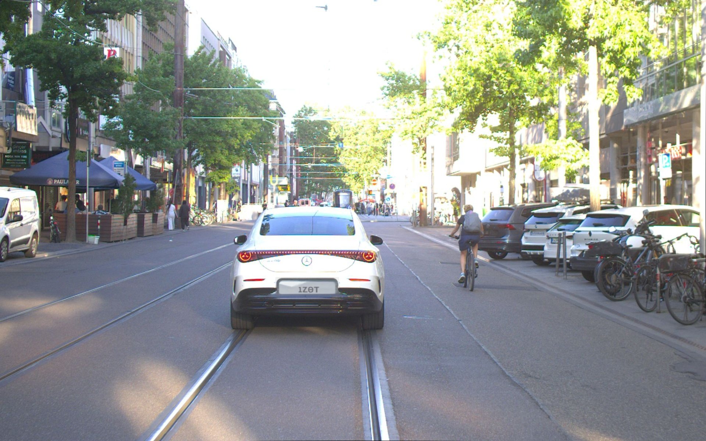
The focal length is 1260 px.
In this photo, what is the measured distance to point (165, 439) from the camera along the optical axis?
8.16 meters

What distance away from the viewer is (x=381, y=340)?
14057 mm

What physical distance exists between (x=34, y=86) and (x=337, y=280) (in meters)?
41.6

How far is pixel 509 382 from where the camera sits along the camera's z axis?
11.1m

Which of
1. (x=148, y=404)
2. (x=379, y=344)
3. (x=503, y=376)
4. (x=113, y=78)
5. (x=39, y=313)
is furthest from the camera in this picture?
(x=113, y=78)

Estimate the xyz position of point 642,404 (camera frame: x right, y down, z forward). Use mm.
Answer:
(2340, 1505, 10112)

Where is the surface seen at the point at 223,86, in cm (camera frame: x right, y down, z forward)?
(-683, -690, 6734)

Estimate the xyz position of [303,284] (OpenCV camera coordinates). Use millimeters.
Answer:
(-510, 744, 13751)

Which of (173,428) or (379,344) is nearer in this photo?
(173,428)

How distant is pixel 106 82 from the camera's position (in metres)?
44.1

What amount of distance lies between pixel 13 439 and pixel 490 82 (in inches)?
1342

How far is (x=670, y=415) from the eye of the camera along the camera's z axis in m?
9.59

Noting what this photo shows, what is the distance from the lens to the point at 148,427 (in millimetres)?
8607

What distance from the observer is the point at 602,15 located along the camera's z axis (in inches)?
1112

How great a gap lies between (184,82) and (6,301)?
41.9 metres

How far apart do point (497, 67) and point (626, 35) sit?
13.4 m

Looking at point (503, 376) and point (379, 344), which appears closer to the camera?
point (503, 376)

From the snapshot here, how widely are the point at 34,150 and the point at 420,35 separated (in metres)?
14.5

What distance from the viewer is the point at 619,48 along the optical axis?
27.3m

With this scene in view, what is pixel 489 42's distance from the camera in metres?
40.8

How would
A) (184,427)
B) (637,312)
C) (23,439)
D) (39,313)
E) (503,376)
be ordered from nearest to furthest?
(23,439) → (184,427) → (503,376) → (39,313) → (637,312)

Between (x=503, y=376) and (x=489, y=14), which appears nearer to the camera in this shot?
(x=503, y=376)

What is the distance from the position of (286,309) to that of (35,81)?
134 feet
